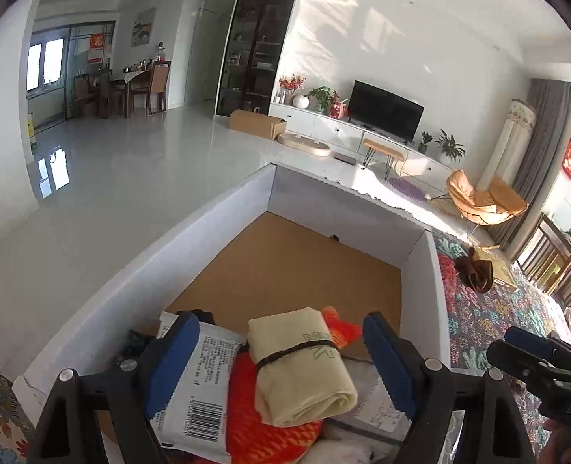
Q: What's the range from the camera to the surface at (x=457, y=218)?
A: 6.8 feet
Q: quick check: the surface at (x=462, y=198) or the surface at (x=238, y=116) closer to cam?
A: the surface at (x=462, y=198)
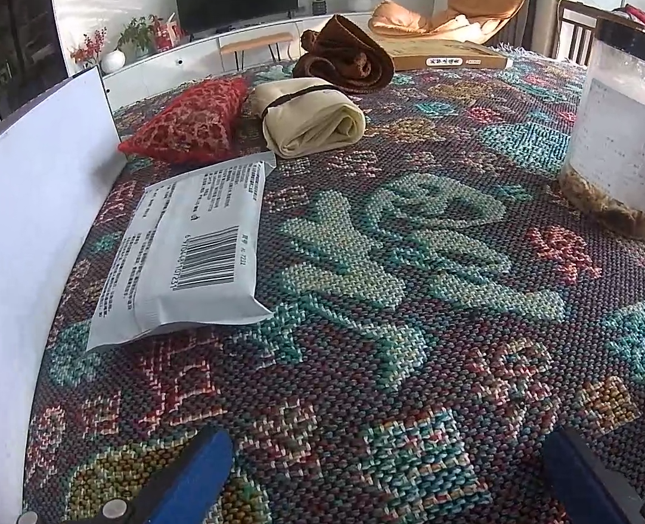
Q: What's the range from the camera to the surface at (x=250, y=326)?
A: 0.5 feet
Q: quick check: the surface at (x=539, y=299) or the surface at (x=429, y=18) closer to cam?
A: the surface at (x=539, y=299)
